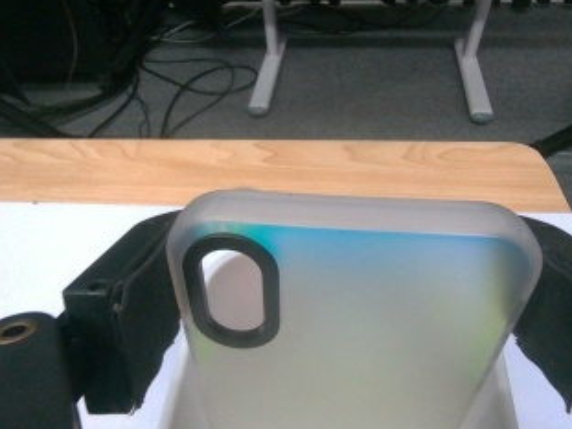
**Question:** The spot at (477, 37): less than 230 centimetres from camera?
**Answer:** yes

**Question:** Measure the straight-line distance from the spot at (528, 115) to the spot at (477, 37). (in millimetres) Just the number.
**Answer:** 341

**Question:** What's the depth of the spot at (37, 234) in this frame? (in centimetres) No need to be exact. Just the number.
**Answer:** 29

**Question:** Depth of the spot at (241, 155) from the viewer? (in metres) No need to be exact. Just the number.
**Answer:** 0.36

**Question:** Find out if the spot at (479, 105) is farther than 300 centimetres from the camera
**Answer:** no

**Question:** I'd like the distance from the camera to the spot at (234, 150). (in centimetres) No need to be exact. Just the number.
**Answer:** 36

